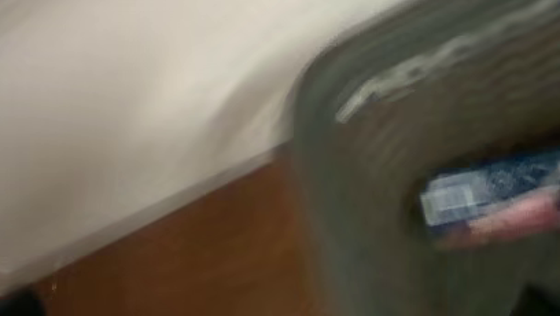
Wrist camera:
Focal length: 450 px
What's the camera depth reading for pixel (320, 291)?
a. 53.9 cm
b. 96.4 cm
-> a.
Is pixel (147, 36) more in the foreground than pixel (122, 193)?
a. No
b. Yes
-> b.
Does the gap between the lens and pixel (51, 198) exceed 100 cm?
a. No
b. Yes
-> a.
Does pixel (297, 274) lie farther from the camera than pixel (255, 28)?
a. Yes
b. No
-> a.
